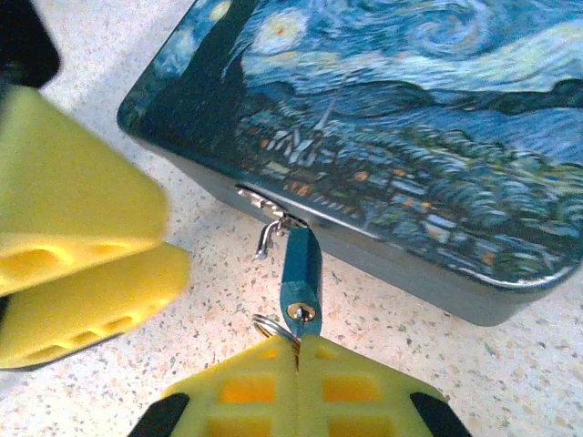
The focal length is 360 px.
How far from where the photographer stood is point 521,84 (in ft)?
0.303

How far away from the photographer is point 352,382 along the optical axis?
7.2 centimetres

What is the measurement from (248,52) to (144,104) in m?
0.050

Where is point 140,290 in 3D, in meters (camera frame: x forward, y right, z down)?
(0.119, -0.051, 0.023)

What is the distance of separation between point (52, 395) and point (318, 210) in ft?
0.677

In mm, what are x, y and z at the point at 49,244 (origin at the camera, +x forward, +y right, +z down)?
(68, -47, 4)

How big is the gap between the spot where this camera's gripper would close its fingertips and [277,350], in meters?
0.013

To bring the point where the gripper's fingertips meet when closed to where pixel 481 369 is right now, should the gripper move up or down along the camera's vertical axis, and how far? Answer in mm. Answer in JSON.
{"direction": "down", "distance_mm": 21}

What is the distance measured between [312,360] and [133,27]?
0.374 metres

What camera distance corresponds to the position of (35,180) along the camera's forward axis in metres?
0.067

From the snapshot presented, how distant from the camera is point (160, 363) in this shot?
18.6 cm

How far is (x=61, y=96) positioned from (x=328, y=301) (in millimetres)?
333

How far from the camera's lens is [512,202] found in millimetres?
83

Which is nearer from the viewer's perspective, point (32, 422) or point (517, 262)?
point (517, 262)

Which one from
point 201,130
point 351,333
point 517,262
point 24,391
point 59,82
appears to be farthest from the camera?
point 59,82

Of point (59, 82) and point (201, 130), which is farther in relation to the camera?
point (59, 82)

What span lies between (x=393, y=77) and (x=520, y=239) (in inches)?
2.34

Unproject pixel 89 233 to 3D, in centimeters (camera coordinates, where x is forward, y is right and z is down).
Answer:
(7.2, -4.1, 0.2)

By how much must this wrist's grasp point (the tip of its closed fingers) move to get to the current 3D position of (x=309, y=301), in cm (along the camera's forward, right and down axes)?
(0.2, 0.3, -1.3)

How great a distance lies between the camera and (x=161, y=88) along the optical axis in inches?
5.95

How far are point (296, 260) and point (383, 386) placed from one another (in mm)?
44

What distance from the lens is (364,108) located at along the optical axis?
10.8cm

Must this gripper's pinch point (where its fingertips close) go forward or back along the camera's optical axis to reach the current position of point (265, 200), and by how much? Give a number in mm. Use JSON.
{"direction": "forward", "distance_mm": 23}

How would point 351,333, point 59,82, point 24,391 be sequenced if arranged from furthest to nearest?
point 59,82, point 24,391, point 351,333

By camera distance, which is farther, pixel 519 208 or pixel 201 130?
pixel 201 130

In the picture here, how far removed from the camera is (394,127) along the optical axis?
101 mm

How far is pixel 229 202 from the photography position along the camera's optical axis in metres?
0.192
